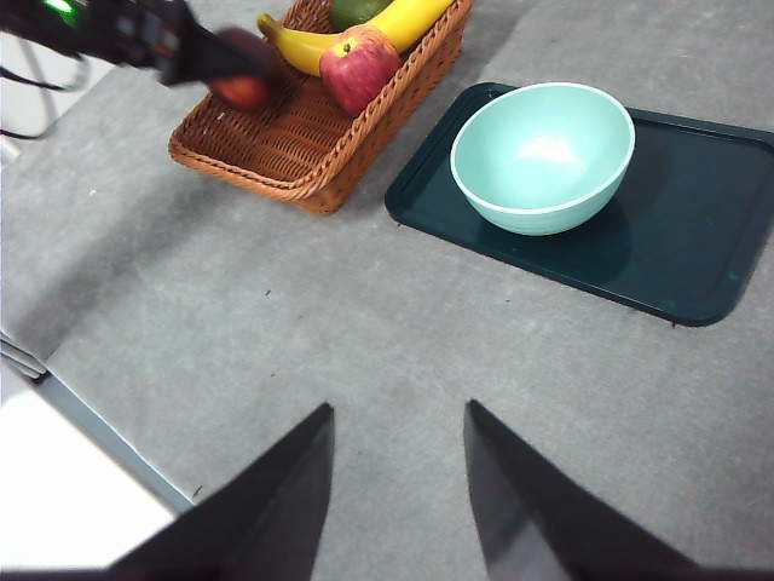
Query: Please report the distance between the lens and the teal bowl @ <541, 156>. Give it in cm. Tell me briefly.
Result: The depth of the teal bowl @ <541, 156> is 42.1 centimeters.
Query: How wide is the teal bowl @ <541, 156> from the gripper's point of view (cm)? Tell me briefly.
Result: A grasp on the teal bowl @ <541, 156> requires a jaw opening of about 12.0 centimeters.
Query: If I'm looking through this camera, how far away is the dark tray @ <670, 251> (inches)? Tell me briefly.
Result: From the lens, the dark tray @ <670, 251> is about 14.2 inches away.
